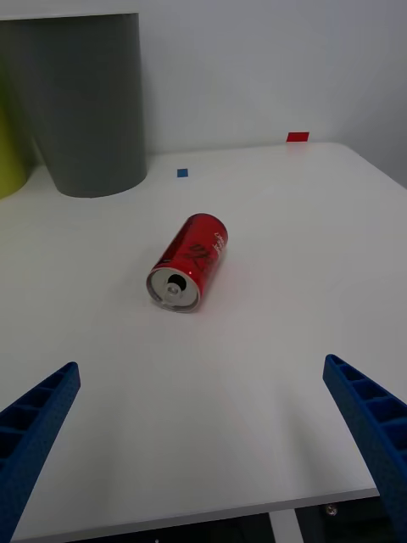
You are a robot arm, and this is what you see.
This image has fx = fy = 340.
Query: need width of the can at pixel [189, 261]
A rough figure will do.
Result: About 0.05 meters.
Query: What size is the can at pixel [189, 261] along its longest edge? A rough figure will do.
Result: About 0.11 meters.
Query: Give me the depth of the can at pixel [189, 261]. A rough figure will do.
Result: About 0.30 meters.
